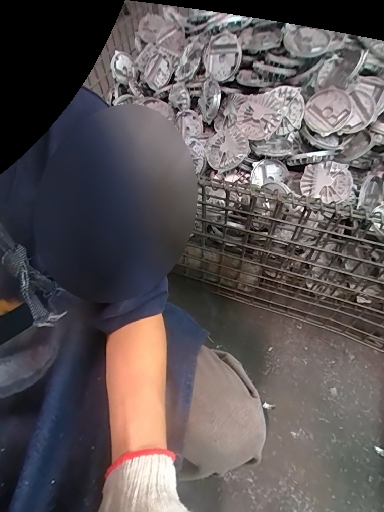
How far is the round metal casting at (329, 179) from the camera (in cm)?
67.3
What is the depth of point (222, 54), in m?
0.846
